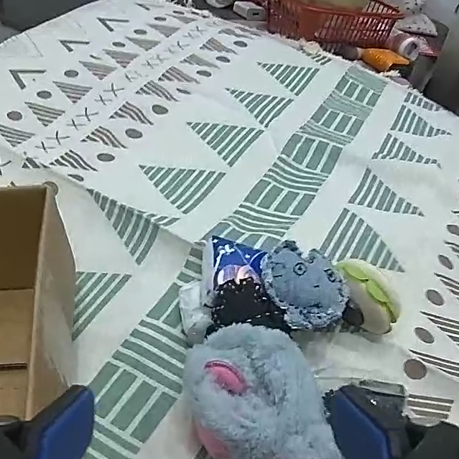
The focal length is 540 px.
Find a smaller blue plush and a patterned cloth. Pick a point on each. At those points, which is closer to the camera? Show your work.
Smaller blue plush: at (302, 283), depth ≈ 33.6 cm
Patterned cloth: at (171, 124), depth ≈ 53.1 cm
Comparison: 33.6 < 53.1
Closer to the camera: smaller blue plush
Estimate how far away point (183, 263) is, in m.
0.41
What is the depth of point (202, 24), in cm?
68.1
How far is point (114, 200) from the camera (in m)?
0.42
